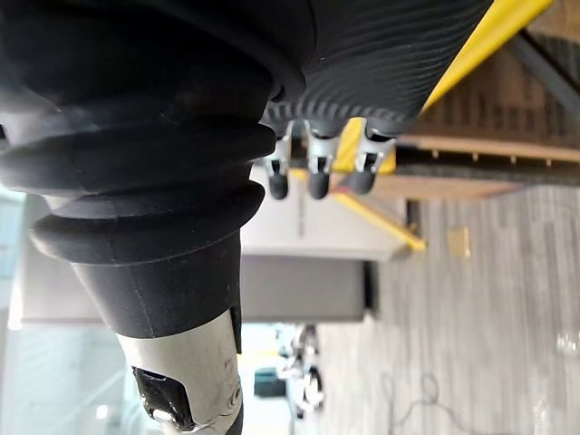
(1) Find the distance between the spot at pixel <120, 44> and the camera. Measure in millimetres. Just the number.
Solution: 42
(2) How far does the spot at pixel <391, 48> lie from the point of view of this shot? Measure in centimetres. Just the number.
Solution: 7.6
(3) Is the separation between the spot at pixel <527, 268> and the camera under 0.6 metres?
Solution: No.
